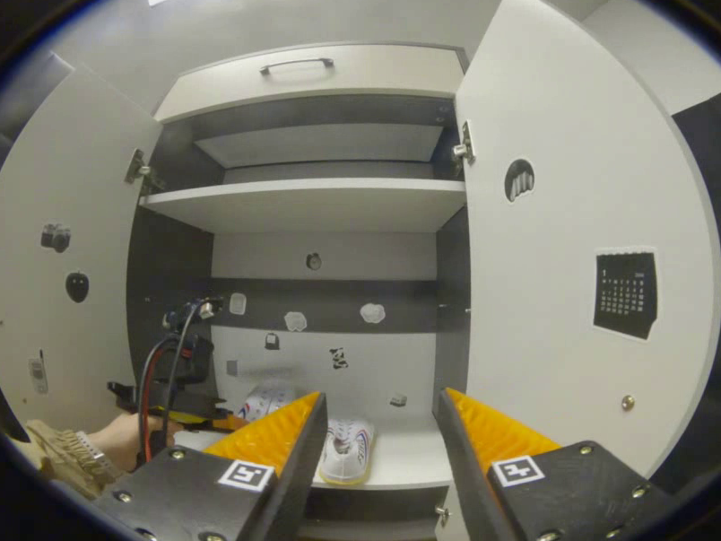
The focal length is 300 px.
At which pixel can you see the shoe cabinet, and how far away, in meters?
(316, 205), 0.406 meters

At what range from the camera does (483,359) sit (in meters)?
0.247

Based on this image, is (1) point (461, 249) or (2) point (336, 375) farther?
(2) point (336, 375)

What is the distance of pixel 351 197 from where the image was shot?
0.370m

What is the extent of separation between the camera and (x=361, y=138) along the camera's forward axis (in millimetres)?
475

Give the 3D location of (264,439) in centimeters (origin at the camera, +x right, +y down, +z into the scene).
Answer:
(-4.1, 7.7, 9.3)

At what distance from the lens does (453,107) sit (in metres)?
0.342

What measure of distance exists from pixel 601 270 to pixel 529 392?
0.366 feet

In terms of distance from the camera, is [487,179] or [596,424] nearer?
[596,424]

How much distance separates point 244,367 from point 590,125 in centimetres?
69.1

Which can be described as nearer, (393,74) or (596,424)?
(596,424)

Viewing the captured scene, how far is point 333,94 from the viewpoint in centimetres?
33.4

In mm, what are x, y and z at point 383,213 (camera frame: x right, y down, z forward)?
(36, -102, 446)

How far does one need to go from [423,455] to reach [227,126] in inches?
27.69

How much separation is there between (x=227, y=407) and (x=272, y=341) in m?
0.234

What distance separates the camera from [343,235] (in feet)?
1.957

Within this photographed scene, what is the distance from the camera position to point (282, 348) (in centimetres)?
57.1

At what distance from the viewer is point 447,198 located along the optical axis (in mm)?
355
